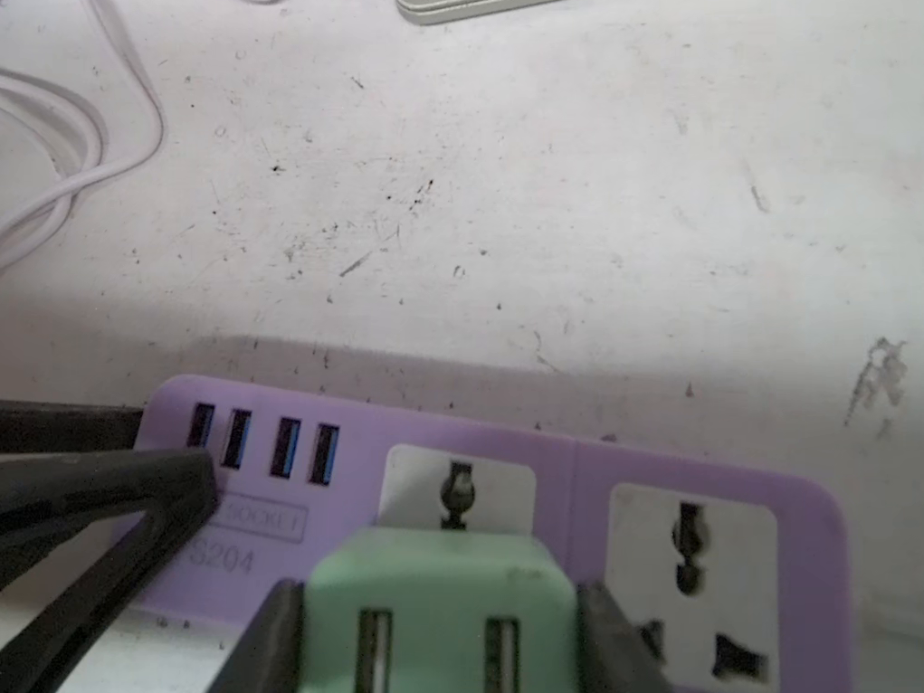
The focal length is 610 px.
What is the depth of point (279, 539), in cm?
13.5
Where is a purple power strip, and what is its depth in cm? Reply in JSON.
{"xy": [281, 519], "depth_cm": 13.6}
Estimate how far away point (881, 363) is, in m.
0.164
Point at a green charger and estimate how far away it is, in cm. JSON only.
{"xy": [438, 685], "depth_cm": 8.0}
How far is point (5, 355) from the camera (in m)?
0.189
